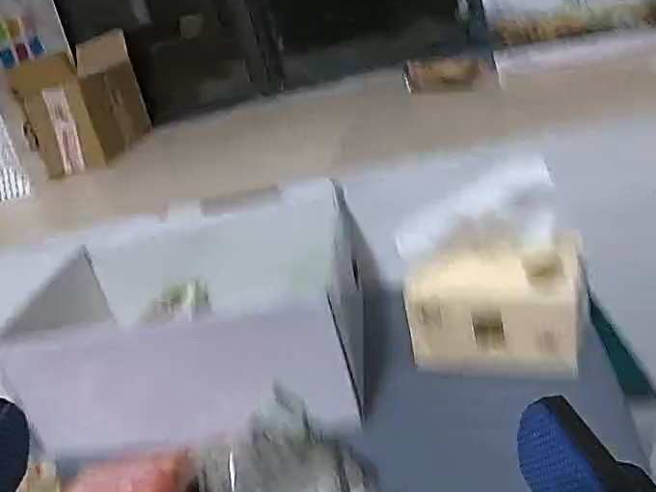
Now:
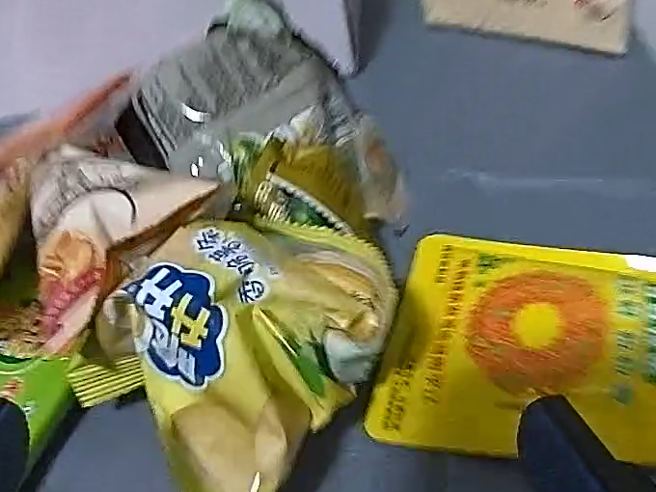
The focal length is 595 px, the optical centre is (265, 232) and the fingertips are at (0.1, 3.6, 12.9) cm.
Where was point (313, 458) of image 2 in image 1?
out of view
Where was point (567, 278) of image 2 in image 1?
out of view
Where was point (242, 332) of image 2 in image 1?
out of view
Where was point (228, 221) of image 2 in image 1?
out of view
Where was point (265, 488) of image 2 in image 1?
out of view
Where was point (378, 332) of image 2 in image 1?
out of view
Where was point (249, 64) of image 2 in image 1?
[284, 458]
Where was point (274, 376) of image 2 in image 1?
out of view
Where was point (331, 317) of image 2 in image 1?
out of view
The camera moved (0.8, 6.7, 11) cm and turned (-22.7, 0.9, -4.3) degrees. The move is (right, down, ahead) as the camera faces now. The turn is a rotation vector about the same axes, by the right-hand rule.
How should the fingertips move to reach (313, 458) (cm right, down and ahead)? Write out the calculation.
Same point in image 1: out of view, so can't triangulate
Depth: about 18.1 cm
Right of the camera: about 1.5 cm
Down from the camera: about 7.3 cm
From the fingertips = (right, down, depth) - fingertips = (1.5, 7.3, 18.1) - (0.1, 3.6, 12.9) = (1.4, 3.7, 5.2) cm
Between the fingers? no
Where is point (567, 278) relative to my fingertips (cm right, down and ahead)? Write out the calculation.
Same point in image 1: out of view, so can't triangulate
Depth: about 18.4 cm
Right of the camera: about 10.3 cm
Down from the camera: about 1.6 cm
From the fingertips = (right, down, depth) - fingertips = (10.3, 1.6, 18.4) - (0.1, 3.6, 12.9) = (10.2, -2.0, 5.5) cm
Between the fingers? no
